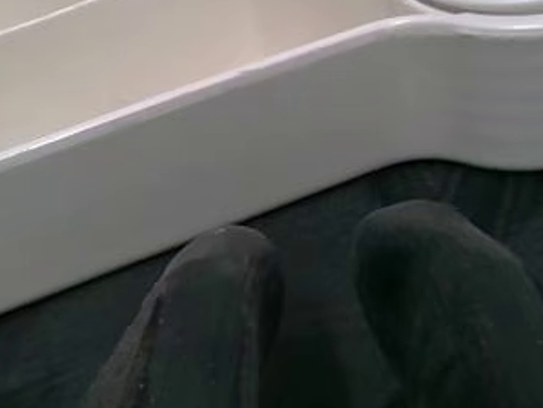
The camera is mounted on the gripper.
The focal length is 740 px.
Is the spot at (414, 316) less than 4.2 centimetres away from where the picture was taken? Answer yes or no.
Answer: No.
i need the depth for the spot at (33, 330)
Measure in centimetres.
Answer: I'd say 14 centimetres.
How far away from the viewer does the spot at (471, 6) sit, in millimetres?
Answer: About 123 millimetres.
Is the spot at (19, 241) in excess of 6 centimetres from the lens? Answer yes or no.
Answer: Yes.
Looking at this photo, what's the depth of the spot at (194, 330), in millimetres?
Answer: 70 millimetres or so.
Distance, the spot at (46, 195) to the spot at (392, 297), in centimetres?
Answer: Close to 7 centimetres.
